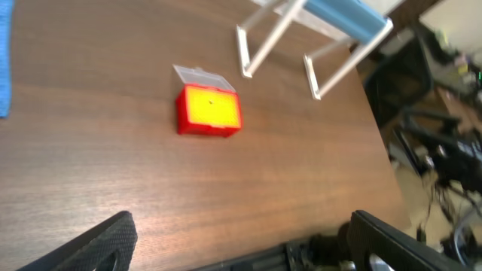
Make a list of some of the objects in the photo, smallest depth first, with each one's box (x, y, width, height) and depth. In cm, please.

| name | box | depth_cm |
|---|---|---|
| red and yellow box | [176, 84, 67, 53] | 47.8 |
| blue cloth | [304, 0, 82, 44] | 57.1 |
| black office chair | [364, 35, 69, 93] | 135.6 |

